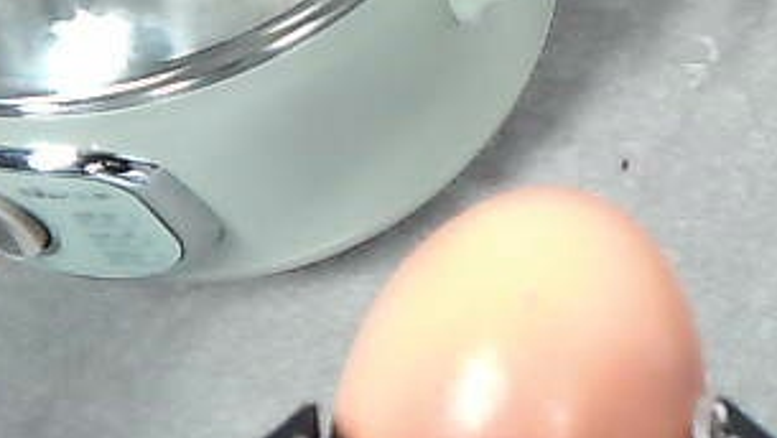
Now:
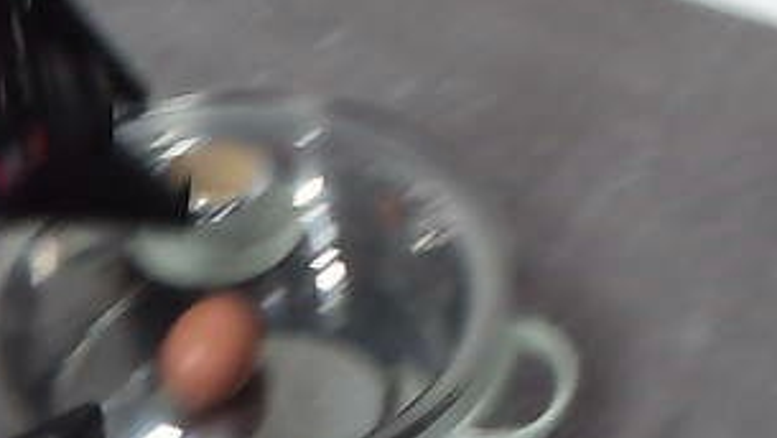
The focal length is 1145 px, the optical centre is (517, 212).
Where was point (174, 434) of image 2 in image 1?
[123, 13]
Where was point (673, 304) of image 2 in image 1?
out of view
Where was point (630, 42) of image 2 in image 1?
out of view
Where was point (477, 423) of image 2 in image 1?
out of view
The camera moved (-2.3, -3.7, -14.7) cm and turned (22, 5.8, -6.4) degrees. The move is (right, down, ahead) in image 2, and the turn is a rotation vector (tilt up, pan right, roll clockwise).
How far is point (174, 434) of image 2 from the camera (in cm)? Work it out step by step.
In image 1: (123, 13)
Lens distortion: small
Without the rotation = (123, 13) rotated by (-22, -5.8, 6.4) degrees = (-12, 407)
Shift in x = -12 - 174 = -186 px
Pixels from centre = -12 - 517 = -529 px
Depth = (focal length · move right - pixels from centre · move ahead) / shift = (1145 · (-2.3) - (-529) · (-14.7)) / (-186) = (-2633.5 - 7776.3) / (-186) = -10409.8 / (-186) = 56.0 cm
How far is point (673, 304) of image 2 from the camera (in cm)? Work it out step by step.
In image 1: out of view, so can't triangulate
Depth by eye ≈ 67.4 cm
